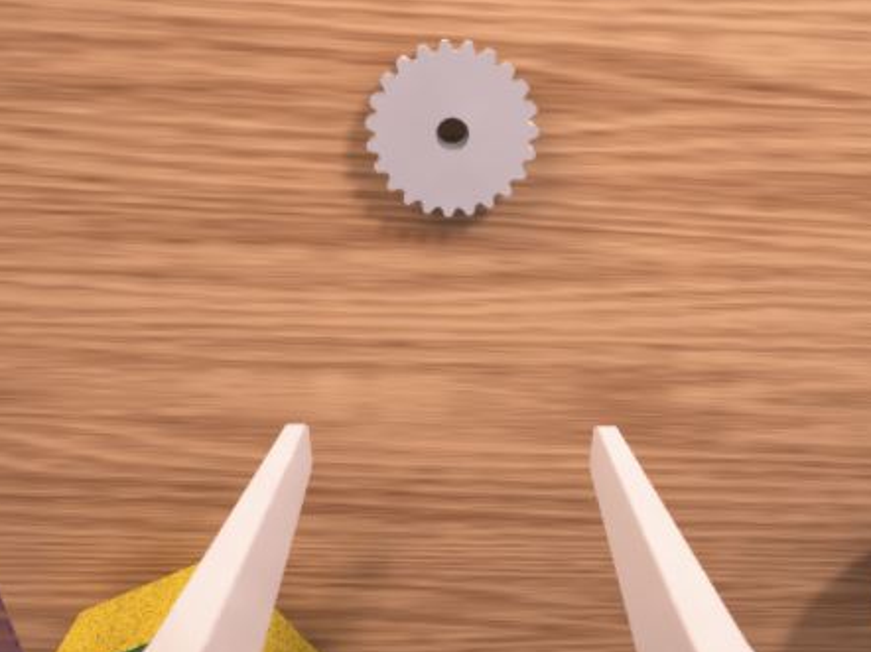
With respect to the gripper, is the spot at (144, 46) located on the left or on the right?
Left
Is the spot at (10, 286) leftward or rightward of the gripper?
Left
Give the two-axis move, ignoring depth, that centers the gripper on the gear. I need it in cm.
Left: 0.2 cm, up: 6.7 cm
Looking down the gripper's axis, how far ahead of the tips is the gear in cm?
Roughly 5.5 cm
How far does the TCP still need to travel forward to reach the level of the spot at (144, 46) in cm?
Roughly 6.3 cm
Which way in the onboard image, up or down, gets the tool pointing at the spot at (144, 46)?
Up
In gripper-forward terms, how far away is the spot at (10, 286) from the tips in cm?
Roughly 6.4 cm
